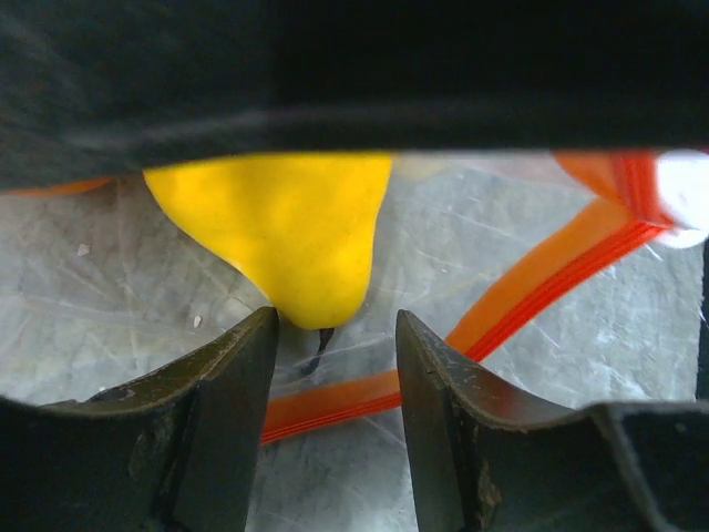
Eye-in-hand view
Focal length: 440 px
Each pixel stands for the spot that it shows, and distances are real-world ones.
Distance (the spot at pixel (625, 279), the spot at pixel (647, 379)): 0.044 m
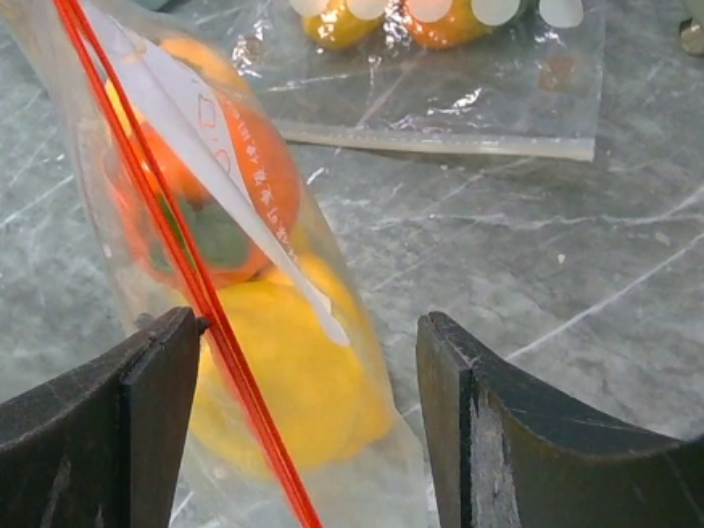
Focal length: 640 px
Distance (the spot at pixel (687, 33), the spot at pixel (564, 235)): 0.151 m
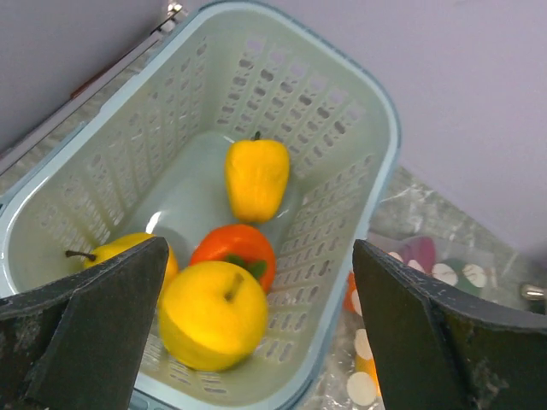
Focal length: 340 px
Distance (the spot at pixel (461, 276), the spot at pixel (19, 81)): 0.524 m
